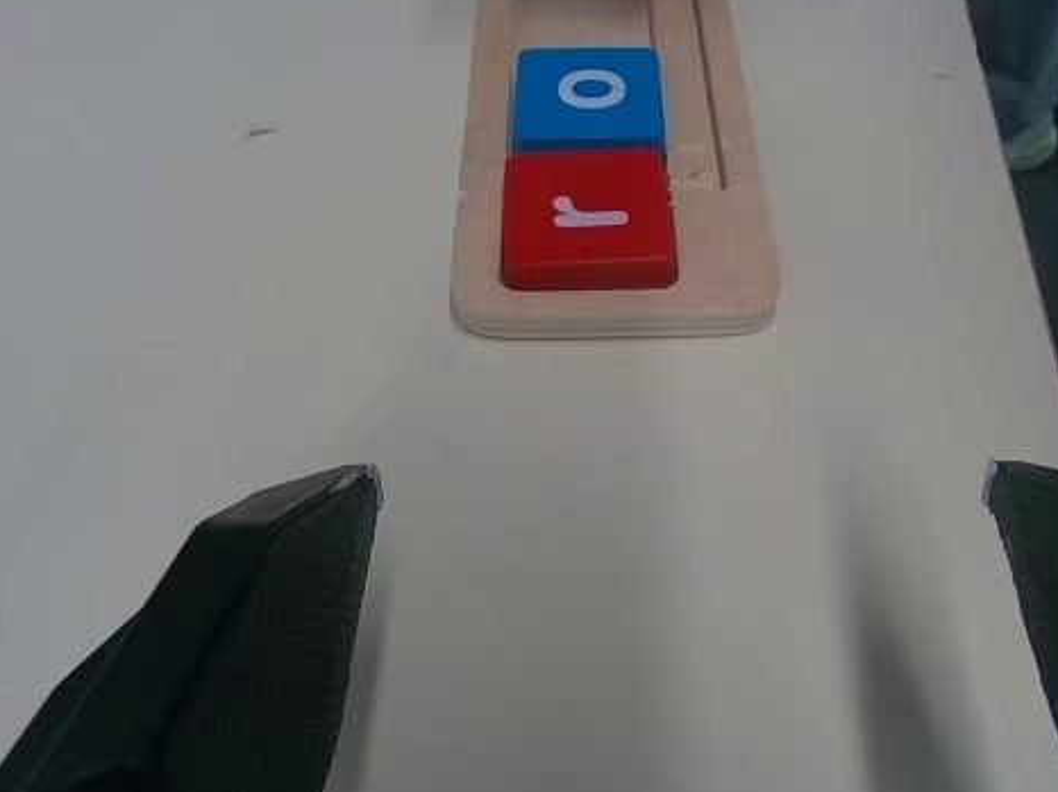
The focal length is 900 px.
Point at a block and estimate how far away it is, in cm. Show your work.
Pixel: (584, 214)
Endpoints: (502, 220), (673, 220)
Span in pixels = 673 - 502 = 171 px
True span: about 3.1 cm
Distance from the camera = focal length * true span / span in pixels = 900 * 3.1 / 171 = 16.3 cm
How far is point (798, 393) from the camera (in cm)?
15.6
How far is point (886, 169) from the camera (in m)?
0.190
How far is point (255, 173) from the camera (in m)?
0.187
